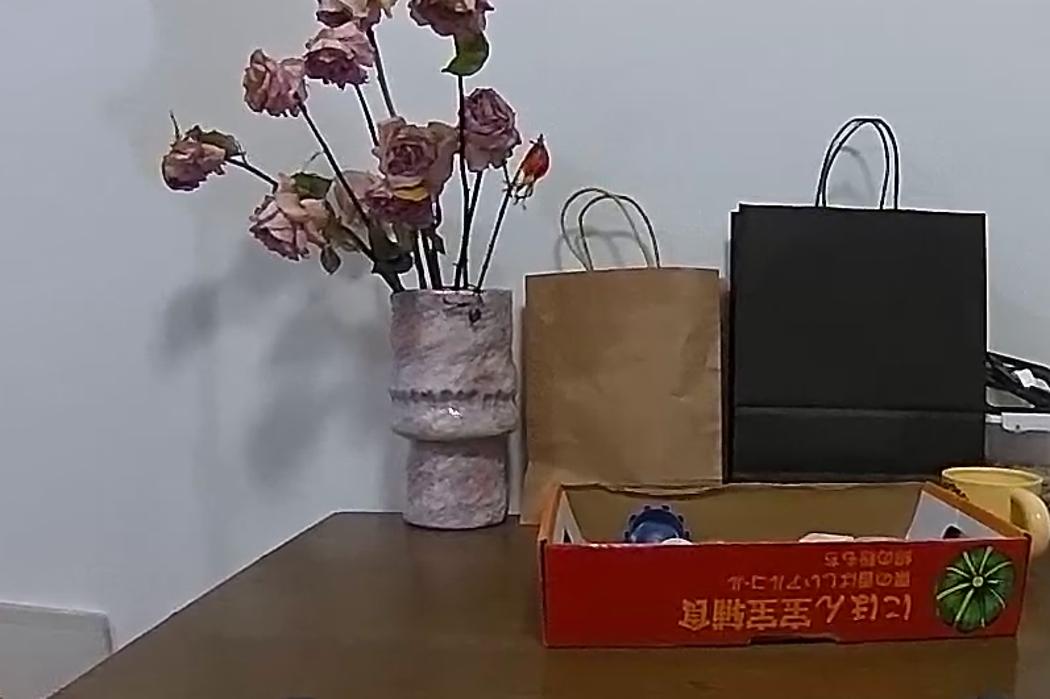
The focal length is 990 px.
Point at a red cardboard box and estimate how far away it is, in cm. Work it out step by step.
Pixel: (928, 568)
Opposite edges: (540, 567), (1028, 561)
Apparent size = √((1028 - 540)² + (567 - 561)²) = 488 px
True size ≈ 32.7 cm
Distance from the camera = focal length × true size / apparent size = 990 × 32.7 / 488 = 66.3 cm
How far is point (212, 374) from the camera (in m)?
1.074
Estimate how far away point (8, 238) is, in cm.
105.4
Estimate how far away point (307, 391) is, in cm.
107.4
